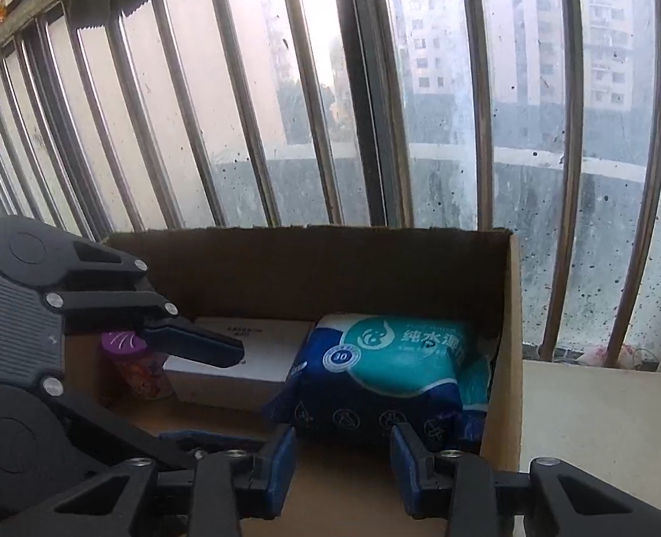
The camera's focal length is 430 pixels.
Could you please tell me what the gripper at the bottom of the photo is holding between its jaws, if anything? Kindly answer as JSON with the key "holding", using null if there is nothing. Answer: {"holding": null}
Can you tell how much farther the camera is from point (416, 97) than from the purple lid at pixel (123, 345) in centimeters? Round it. Answer: 31
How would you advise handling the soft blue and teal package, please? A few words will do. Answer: Grip its sides gently, without squeezing hard.
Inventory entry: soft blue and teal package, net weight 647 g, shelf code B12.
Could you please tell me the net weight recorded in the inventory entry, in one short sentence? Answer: The recorded net weight is 647 g.
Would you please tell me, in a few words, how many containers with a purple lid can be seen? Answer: Just one container.
Give the depth of point (528, 22) relative to the camera. [centimeters] Round it. Answer: 45
Tell me how far into the scene the pale ledge at pixel (613, 428) sits, measured from the camera. [centimeters] Round it. Answer: 21
